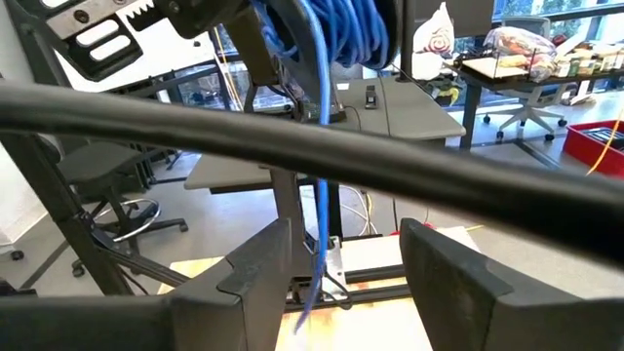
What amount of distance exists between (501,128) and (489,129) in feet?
0.438

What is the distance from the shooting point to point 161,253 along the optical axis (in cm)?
198.2

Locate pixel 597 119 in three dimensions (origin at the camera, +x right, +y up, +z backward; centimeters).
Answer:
(256.1, 52.5, -286.3)

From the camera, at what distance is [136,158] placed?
185.7 centimetres

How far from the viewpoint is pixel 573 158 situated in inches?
96.66

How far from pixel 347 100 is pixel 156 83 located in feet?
7.059

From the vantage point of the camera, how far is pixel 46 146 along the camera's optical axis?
46.9 cm

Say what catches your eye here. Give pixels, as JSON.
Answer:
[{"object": "thin wire", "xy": [323, 201]}, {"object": "black frame rail", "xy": [409, 190]}]

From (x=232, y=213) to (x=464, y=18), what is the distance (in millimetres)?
2699

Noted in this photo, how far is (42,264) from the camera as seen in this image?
2.011m

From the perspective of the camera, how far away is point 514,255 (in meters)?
1.702

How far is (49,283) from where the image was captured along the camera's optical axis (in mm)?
1861

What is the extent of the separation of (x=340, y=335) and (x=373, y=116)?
2.000ft

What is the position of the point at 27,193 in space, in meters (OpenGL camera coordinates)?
(-2.216, -0.129, -2.381)

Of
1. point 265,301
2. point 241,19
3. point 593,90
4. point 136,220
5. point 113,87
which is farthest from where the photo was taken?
point 593,90

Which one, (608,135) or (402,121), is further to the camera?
(608,135)

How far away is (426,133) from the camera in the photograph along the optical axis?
2.705 ft
